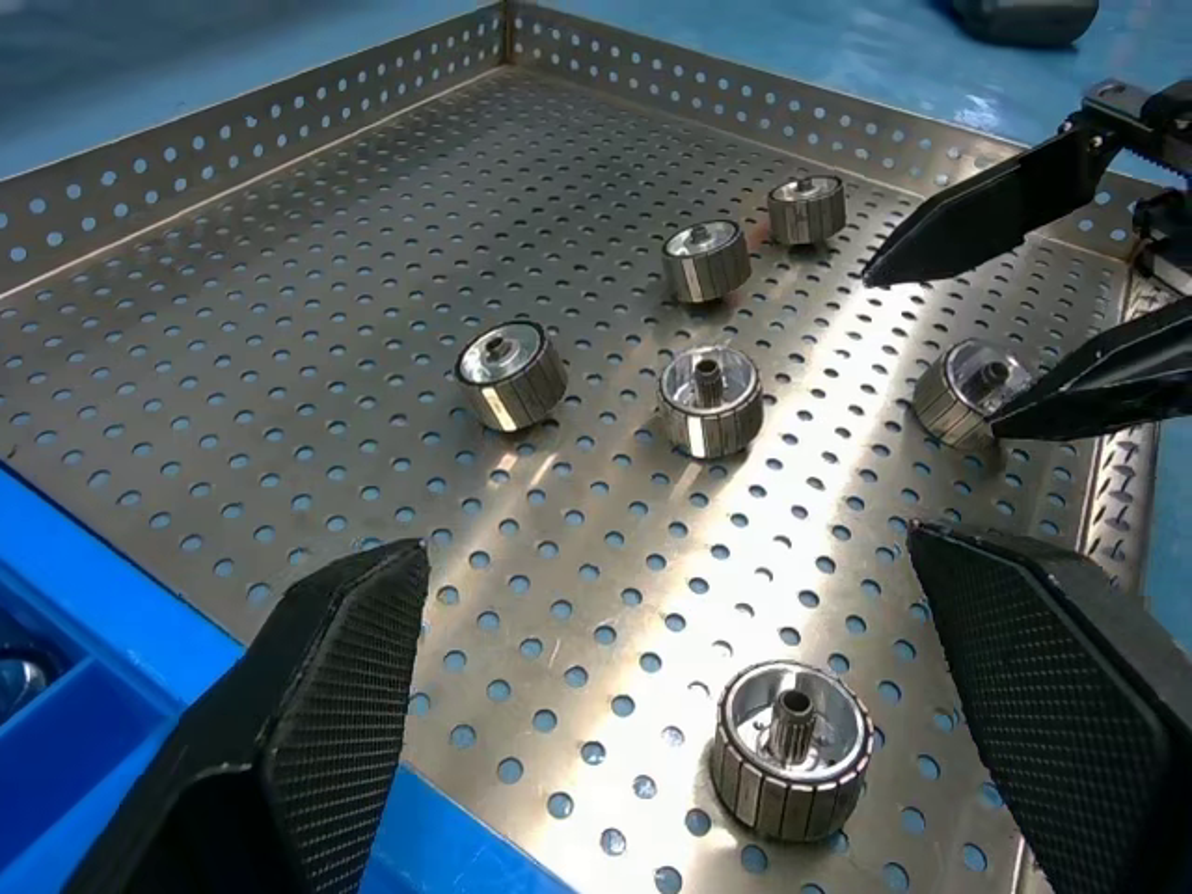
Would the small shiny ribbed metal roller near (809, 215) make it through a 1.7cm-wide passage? no
